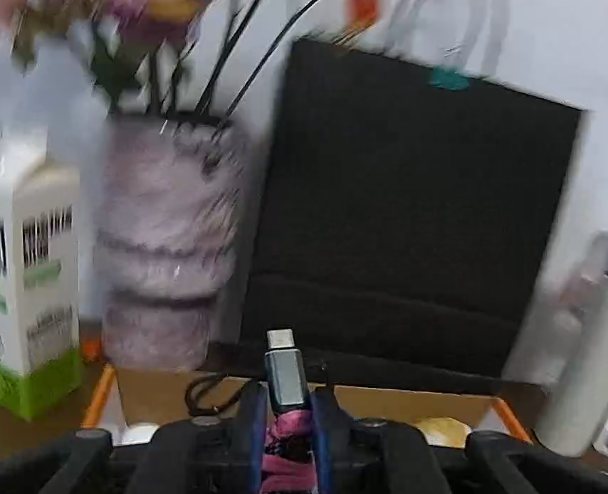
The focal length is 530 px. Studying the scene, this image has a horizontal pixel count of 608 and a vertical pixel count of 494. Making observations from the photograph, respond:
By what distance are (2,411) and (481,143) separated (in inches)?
18.06

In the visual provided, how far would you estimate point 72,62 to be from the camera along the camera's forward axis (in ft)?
1.603

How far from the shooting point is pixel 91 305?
55.0cm

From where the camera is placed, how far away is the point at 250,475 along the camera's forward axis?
0.292ft

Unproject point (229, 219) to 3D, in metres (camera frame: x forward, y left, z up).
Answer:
(0.454, 0.064, 0.024)

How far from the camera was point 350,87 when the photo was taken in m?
0.405

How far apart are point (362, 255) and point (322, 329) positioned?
7.5cm

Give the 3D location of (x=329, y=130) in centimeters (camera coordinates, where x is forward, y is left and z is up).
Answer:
(41.3, -2.0, 9.2)

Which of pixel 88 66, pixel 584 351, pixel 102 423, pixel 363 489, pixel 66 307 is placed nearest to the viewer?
pixel 363 489

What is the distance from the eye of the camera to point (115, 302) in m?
0.466

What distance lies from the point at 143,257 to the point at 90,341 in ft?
0.463

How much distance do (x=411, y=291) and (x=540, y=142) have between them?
169 millimetres

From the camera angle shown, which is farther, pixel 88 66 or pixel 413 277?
pixel 413 277

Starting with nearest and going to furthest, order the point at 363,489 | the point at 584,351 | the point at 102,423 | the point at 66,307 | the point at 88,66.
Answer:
the point at 363,489
the point at 102,423
the point at 88,66
the point at 66,307
the point at 584,351

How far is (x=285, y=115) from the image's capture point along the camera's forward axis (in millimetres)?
408

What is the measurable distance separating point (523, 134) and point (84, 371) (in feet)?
1.458

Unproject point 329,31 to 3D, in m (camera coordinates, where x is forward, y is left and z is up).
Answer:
(0.469, -0.024, 0.201)

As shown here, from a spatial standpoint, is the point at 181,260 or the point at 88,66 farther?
the point at 181,260

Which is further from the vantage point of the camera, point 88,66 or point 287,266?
point 287,266

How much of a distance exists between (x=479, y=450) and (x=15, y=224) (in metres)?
0.333

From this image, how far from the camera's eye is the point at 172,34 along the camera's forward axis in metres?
0.309

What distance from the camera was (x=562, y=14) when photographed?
467mm

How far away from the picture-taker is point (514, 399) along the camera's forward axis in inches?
22.06
